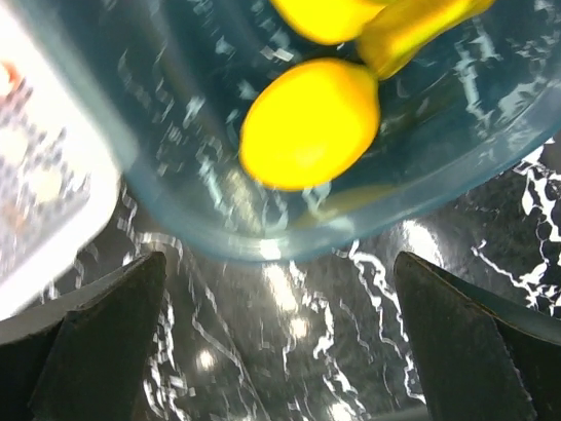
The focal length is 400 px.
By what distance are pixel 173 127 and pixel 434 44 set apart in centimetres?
18.8

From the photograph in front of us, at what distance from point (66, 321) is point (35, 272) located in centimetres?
17.5

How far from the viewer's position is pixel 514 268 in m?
0.281

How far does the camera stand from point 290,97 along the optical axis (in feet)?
0.724

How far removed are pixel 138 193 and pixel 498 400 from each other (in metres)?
0.289

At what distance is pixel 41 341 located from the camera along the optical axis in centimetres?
7.4

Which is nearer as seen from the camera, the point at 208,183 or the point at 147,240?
the point at 208,183

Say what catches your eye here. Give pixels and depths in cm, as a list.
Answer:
- lemon (308, 123): 22.0 cm
- blue tub (259, 247): 31.3 cm

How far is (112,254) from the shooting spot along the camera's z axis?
34.0 cm

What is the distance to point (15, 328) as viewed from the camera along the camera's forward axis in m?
0.081

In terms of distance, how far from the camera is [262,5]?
265 mm

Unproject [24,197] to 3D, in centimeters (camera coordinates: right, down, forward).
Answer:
(-21.3, -1.1, 33.2)

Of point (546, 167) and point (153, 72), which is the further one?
point (153, 72)

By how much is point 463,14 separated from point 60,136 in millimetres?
289

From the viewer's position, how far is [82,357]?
8.9cm

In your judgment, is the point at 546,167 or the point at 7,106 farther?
the point at 7,106

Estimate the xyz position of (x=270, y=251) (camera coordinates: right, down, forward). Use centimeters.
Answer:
(-0.7, 3.1, 31.2)

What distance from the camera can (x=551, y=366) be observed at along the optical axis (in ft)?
0.206
